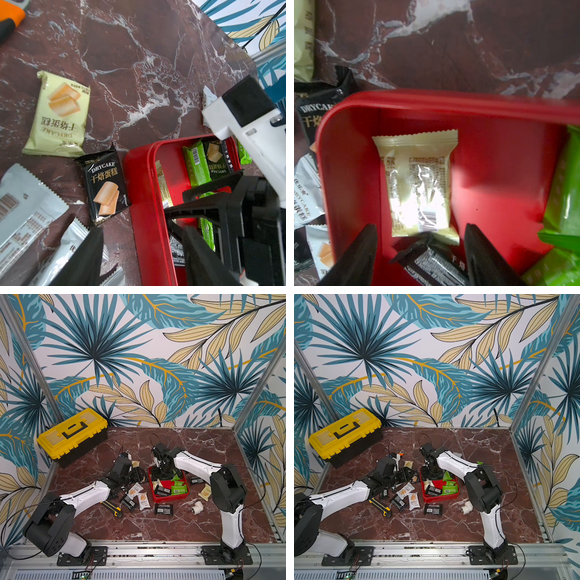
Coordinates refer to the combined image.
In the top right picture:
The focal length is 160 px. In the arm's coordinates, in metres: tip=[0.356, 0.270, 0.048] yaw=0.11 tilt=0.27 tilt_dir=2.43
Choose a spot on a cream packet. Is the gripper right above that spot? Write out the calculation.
Cream packet: at (417, 183)
Spot straight below the gripper: (425, 209)
Error right in the image ≈ -0.006 m
Error up in the image ≈ 0.020 m
Image right, in the arm's axes = (cos(yaw), sin(yaw)) = (cos(0.11), sin(0.11)) = (0.994, 0.110)
Image up, in the arm's axes = (-sin(yaw), cos(yaw)) = (-0.110, 0.994)
Move = error right × image right + error up × image up = -0.006 × (0.994, 0.110) + 0.020 × (-0.110, 0.994) = (-0.008, 0.019) m
Target = tip + move = (0.356, 0.270) + (-0.008, 0.019) = (0.348, 0.289) m
Distance to move = √((-0.008)² + 0.019²) = 0.021 m
Lined up (within 0.02 m)? 0.021 ≥ 0.02, so no
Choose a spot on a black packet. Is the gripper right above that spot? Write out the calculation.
Black packet: at (432, 262)
Spot straight below the gripper: (425, 209)
Error right in the image ≈ 0.005 m
Error up in the image ≈ -0.047 m
Image right, in the arm's axes = (cos(yaw), sin(yaw)) = (cos(0.11), sin(0.11)) = (0.994, 0.110)
Image up, in the arm's axes = (-sin(yaw), cos(yaw)) = (-0.110, 0.994)
Move = error right × image right + error up × image up = 0.005 × (0.994, 0.110) + (-0.047) × (-0.110, 0.994) = (0.010, -0.046) m
Target = tip + move = (0.356, 0.270) + (0.010, -0.046) = (0.366, 0.224) m
Distance to move = √(0.010² + (-0.046)²) = 0.047 m
Lined up (within 0.02 m)? 0.047 ≥ 0.02, so no
